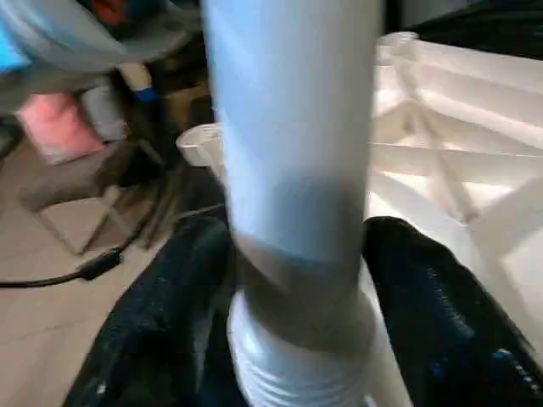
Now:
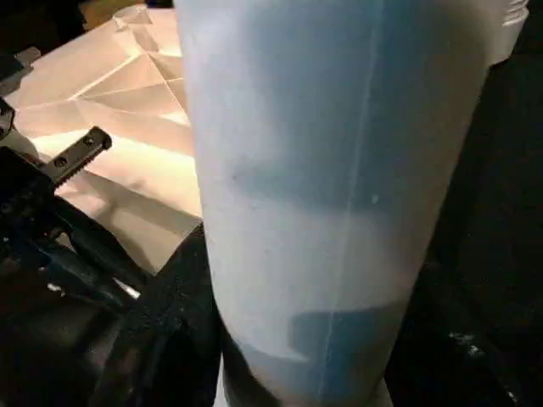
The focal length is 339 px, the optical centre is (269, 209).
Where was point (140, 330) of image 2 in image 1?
on the gripper
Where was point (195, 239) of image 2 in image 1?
on the gripper
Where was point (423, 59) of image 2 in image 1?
out of view
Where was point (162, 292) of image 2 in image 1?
on the gripper
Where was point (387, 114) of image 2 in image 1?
out of view
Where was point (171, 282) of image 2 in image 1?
on the gripper
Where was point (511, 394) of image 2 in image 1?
on the gripper
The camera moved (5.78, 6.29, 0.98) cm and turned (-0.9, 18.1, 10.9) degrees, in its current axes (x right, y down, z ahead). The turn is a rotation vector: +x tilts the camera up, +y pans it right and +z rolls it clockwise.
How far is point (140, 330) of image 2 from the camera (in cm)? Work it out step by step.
Same point in image 1: it moves with the camera, so can't triangulate
Estimated depth ≈ 6.2 cm
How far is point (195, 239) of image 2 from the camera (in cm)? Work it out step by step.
Same point in image 1: it moves with the camera, so can't triangulate
Estimated depth ≈ 8.5 cm
